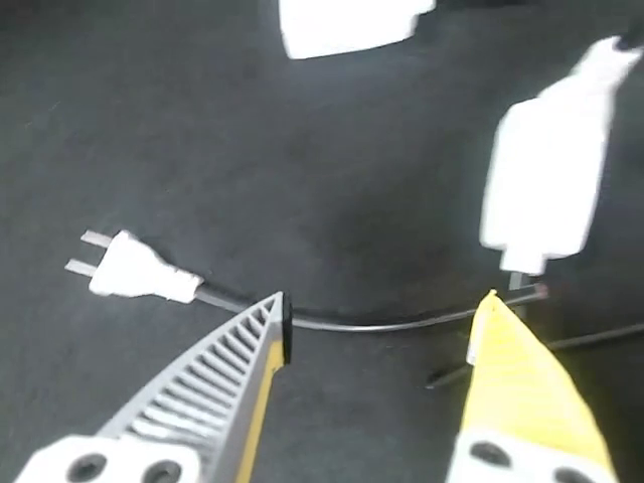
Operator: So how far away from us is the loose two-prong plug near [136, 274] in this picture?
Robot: 18.3 centimeters, roughly.
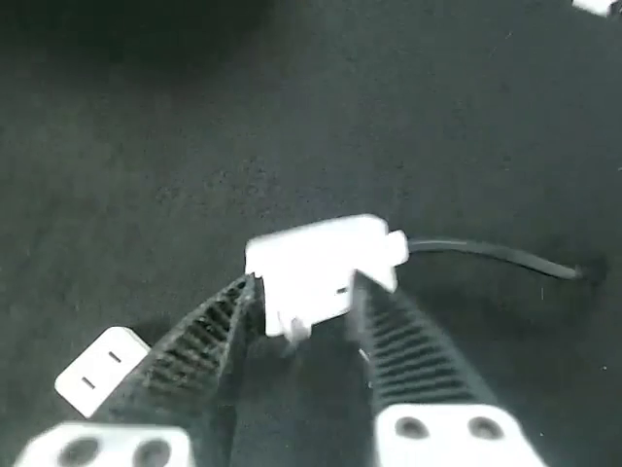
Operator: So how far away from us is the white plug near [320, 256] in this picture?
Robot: 13.3 centimeters, roughly.
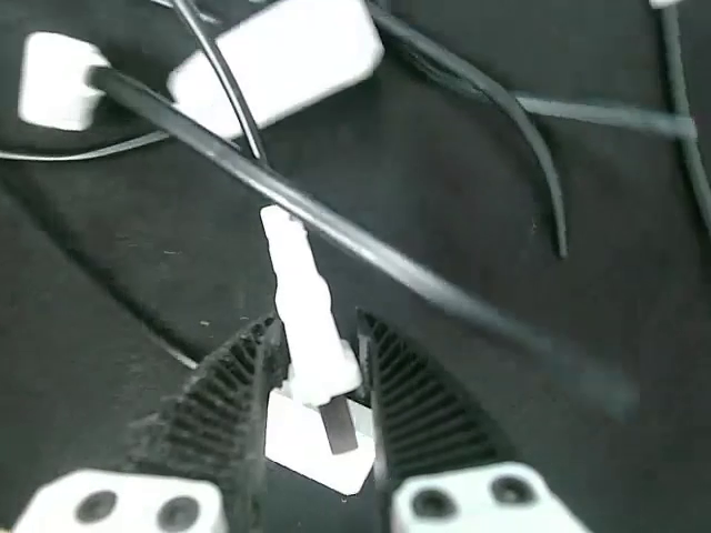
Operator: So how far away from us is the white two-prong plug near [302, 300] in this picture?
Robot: 12.4 centimeters, roughly.
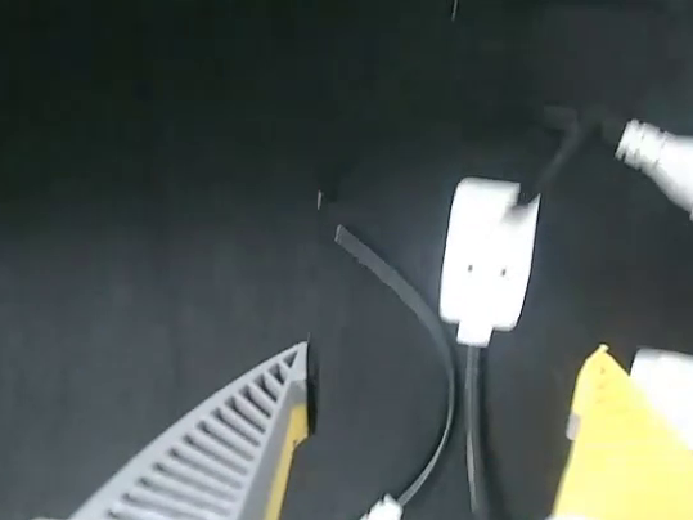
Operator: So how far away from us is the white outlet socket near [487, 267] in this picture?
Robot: 21.0 centimeters, roughly.
